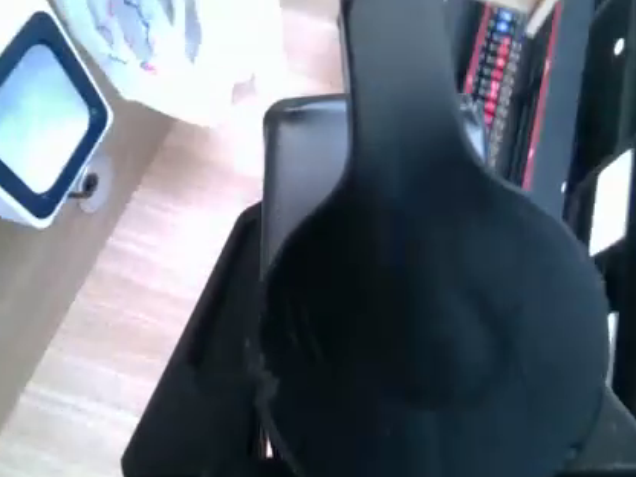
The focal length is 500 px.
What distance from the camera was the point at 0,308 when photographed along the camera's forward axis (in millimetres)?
408

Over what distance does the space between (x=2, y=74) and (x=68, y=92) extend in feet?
0.163

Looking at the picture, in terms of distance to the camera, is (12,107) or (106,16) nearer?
(12,107)

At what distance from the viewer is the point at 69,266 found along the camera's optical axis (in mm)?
491

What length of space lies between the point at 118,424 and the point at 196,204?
0.243 metres

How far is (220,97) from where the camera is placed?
47.2cm

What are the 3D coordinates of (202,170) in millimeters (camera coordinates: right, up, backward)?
(-135, 80, -584)

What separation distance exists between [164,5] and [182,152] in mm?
169

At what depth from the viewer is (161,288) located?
1.710 ft

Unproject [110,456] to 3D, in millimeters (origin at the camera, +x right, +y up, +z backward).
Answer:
(-191, -201, -451)

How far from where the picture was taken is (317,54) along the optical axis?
67.6 cm

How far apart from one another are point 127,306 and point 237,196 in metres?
0.172

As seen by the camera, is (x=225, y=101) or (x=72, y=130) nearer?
(x=72, y=130)

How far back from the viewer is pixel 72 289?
501mm

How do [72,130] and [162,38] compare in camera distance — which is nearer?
[72,130]

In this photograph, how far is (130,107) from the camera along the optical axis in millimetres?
488

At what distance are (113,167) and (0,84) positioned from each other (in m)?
0.271

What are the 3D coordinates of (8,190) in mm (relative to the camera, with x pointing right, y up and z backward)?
(-167, 26, -264)

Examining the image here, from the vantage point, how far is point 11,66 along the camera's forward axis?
24.0 centimetres

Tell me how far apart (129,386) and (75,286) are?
0.386 feet

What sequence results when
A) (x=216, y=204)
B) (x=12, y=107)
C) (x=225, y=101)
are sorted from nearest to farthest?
(x=12, y=107) → (x=225, y=101) → (x=216, y=204)

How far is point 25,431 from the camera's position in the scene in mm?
448

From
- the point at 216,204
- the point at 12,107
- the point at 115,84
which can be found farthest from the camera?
the point at 216,204
